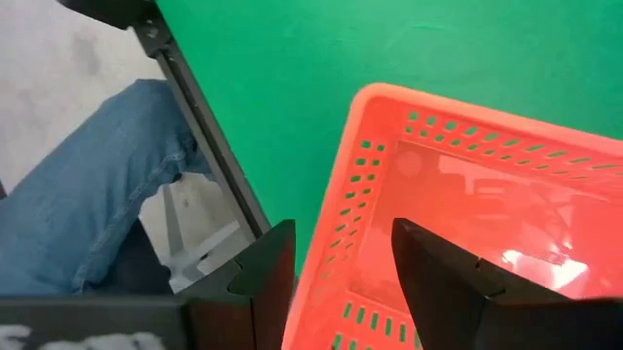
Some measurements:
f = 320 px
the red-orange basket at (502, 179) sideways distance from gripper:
Right by 3.3 in.
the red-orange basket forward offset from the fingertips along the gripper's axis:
2.1 in.
